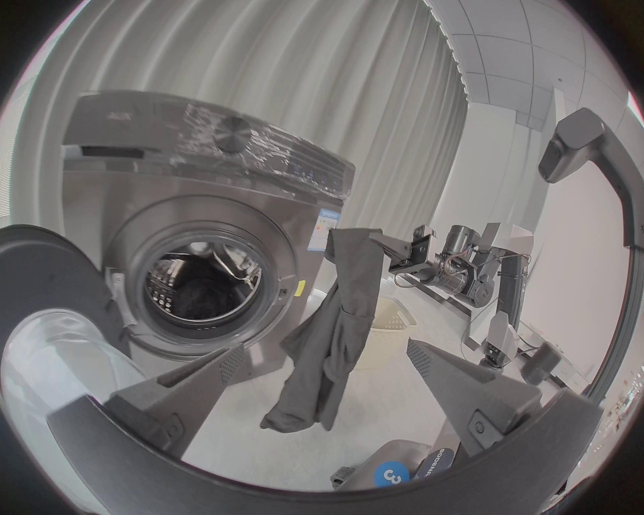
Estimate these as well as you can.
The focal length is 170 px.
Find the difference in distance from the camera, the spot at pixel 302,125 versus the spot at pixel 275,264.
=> ~20.8cm
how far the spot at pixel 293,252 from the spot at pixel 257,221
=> ~11.8cm
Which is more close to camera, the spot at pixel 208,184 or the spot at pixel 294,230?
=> the spot at pixel 208,184
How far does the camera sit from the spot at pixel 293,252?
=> ~41.4cm
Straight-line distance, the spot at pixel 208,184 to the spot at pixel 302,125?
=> ~58.6cm
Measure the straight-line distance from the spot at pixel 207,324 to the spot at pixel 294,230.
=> ~37.7cm
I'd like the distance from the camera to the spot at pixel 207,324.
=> ~43.2cm
